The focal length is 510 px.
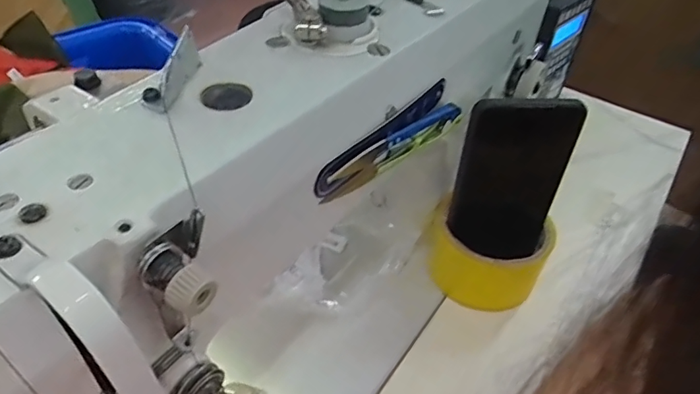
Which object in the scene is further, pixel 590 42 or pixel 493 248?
pixel 590 42

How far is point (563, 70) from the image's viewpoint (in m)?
0.479

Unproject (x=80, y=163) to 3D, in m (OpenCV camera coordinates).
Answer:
(-0.095, -0.012, 0.180)

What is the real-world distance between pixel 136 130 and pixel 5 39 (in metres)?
0.907

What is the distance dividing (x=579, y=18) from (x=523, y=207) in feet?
0.560

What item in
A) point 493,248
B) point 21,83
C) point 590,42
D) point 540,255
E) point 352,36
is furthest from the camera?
point 21,83

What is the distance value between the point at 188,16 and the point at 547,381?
8.167 ft

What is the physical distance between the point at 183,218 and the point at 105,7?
258.5 centimetres

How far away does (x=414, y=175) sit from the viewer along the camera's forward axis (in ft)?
1.330

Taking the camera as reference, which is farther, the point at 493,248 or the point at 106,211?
the point at 493,248

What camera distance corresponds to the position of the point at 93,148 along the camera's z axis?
186mm

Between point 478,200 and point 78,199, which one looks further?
point 478,200

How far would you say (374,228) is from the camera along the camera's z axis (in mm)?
428

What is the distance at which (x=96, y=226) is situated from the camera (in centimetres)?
16.0

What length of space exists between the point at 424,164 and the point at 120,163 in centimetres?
26.4

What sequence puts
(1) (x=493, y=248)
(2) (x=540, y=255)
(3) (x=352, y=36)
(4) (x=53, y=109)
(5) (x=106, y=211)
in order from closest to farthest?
1. (5) (x=106, y=211)
2. (4) (x=53, y=109)
3. (3) (x=352, y=36)
4. (2) (x=540, y=255)
5. (1) (x=493, y=248)

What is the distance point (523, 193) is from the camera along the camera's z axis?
41.2 cm

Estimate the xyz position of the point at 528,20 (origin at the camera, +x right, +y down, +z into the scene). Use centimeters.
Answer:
(12.9, -12.8, 36.8)

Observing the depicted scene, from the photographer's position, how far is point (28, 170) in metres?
0.176

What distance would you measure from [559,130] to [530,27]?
3.26 inches

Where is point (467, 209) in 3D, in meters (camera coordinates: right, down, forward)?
(0.106, 0.011, 0.460)

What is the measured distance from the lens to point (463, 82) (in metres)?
0.407

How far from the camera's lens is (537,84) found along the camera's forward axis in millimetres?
415
